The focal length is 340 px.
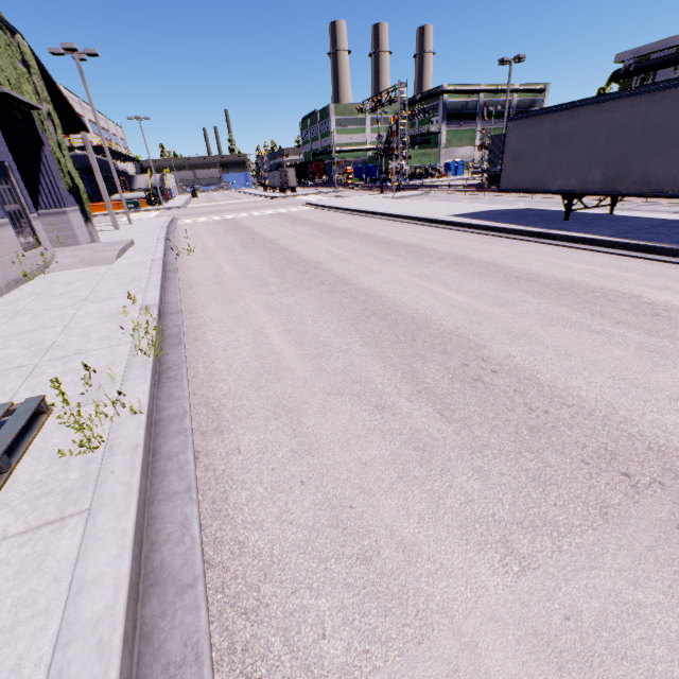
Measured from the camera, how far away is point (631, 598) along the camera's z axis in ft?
6.80

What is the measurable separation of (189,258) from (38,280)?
4445 millimetres

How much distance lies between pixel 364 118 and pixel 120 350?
83.4 meters

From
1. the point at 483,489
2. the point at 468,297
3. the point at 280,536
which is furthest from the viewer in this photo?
the point at 468,297

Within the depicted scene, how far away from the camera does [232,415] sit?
400cm

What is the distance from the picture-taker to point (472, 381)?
425cm

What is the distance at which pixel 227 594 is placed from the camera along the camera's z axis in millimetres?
2264

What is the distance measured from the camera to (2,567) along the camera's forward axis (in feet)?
7.46

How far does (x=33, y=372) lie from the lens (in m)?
4.77

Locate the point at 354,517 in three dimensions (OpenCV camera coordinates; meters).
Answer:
(0.12, 1.41, 2.70)

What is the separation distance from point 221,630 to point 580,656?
2.06 metres

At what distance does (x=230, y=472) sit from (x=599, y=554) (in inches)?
116

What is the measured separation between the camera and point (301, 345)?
551 cm

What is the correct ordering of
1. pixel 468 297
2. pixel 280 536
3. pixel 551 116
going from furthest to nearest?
pixel 551 116 > pixel 468 297 > pixel 280 536

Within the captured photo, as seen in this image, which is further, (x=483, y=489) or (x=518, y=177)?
(x=518, y=177)

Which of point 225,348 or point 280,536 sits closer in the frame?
point 280,536

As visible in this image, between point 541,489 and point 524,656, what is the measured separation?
124 centimetres

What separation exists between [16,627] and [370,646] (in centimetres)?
204

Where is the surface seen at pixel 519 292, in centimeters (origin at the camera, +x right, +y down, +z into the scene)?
(368, -97, 694)

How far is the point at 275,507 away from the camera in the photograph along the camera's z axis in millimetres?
2834

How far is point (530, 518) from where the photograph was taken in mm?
2584

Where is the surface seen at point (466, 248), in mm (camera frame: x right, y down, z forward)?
(4026, -2881, 10781)
